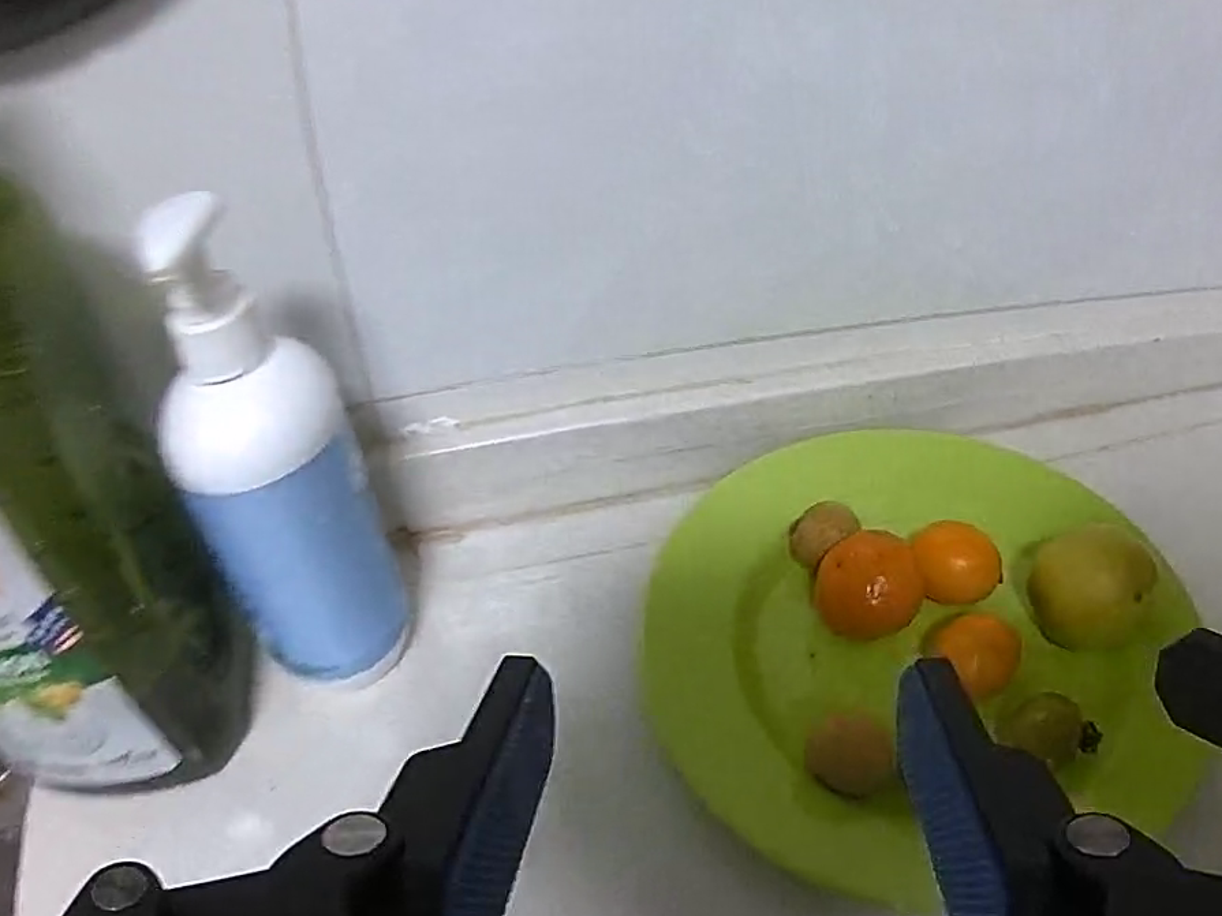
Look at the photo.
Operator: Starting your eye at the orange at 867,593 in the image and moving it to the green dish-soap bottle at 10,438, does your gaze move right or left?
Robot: left
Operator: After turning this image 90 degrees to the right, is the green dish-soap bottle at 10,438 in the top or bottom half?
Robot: top
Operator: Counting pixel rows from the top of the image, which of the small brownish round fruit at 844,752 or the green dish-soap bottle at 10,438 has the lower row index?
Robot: the green dish-soap bottle
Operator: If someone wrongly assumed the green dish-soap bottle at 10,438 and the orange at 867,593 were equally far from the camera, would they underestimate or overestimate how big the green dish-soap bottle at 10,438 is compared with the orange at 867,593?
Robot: overestimate
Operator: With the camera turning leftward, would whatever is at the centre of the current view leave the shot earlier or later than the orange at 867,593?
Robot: later
